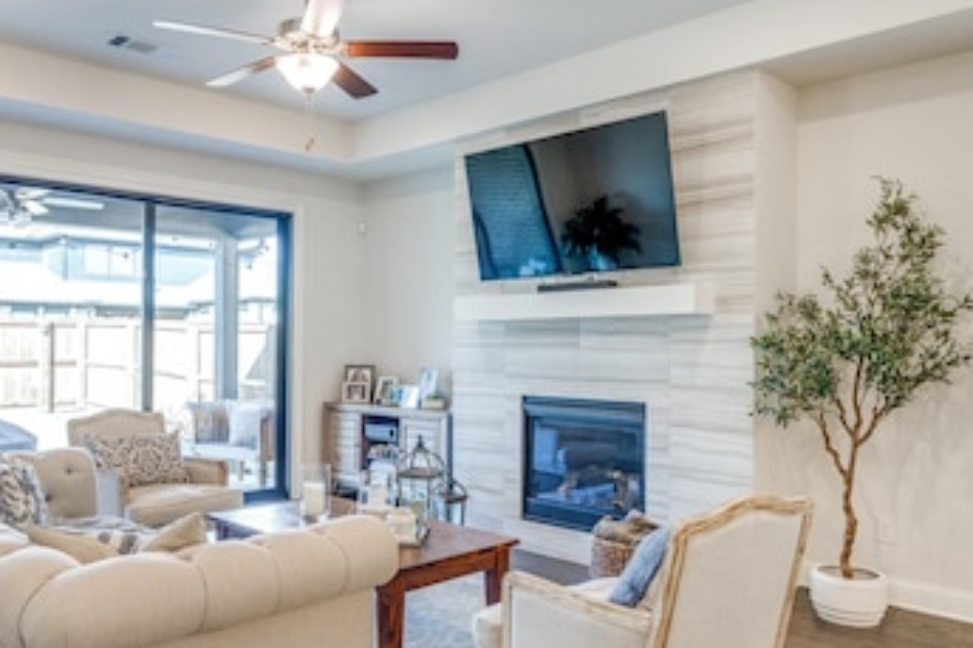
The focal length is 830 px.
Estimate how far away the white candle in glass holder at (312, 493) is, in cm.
384.8
